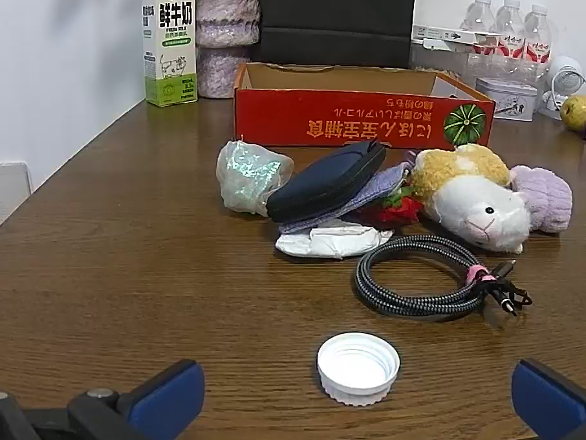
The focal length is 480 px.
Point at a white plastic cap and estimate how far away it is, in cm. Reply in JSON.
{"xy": [359, 366], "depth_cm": 24.0}
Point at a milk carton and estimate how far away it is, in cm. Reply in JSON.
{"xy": [168, 4], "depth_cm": 66.7}
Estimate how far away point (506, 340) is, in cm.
29.1
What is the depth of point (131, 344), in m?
0.256
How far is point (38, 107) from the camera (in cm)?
86.1
